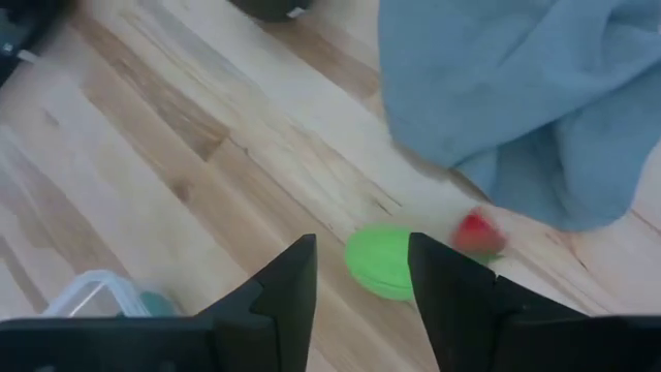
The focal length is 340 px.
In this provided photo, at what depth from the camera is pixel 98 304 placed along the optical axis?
0.903 feet

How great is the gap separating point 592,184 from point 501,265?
3.10 inches

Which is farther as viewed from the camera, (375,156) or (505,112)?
(375,156)

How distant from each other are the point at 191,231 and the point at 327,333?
15.3cm

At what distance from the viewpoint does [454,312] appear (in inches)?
2.91

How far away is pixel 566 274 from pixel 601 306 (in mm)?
28

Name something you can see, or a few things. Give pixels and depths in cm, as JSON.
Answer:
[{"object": "tupperware", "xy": [93, 291], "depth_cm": 26.2}]

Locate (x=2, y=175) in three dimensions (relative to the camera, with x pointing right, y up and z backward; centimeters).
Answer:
(-37.8, 1.6, -38.1)

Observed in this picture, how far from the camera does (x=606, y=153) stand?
0.642 feet

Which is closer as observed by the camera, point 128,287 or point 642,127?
point 642,127

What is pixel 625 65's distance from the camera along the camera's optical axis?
0.611 feet

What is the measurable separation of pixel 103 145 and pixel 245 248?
20.0cm

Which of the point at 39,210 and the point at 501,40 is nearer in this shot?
the point at 501,40

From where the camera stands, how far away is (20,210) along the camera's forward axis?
367 mm

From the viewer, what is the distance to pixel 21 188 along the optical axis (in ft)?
1.219

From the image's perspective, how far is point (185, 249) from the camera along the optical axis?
1.012ft

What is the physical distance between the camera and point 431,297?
0.087 metres

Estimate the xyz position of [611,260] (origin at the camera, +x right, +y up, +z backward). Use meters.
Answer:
(0.191, -0.049, -0.226)
